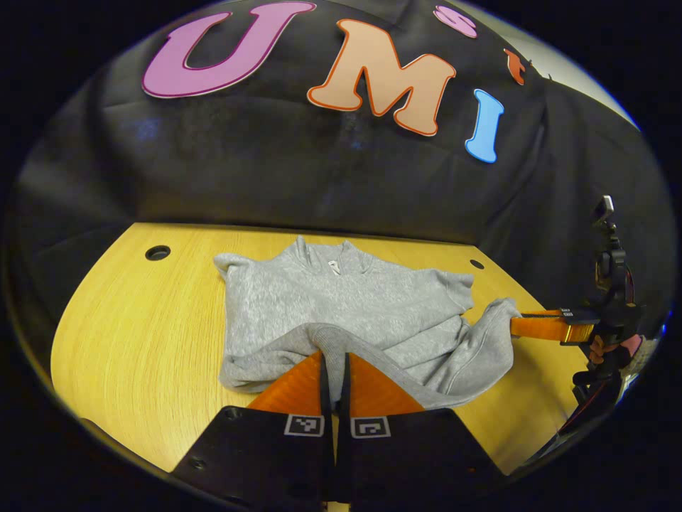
Q1. Now determine: pixel <148, 234> or pixel <396, 212>, which is farther from the camera?
A1. pixel <396, 212>

Q2. How far away from the viewer does pixel <162, 276> sit? Measure in cm. Digits only.
A2. 27.4

Q3. Pixel <421, 377> is how far from the camera? Measure in cm. Digits only.
A3. 22.2

Q4. Pixel <413, 213> — depth? Measure in cm. Digits only.
A4. 55.9

Q5. How far into the scene is pixel <234, 163>, counting from the camera? Measure in cm. Digits only.
A5. 36.7

Q6. Report the depth value at pixel <420, 175>. Measure in cm. Digits only.
A6. 50.1

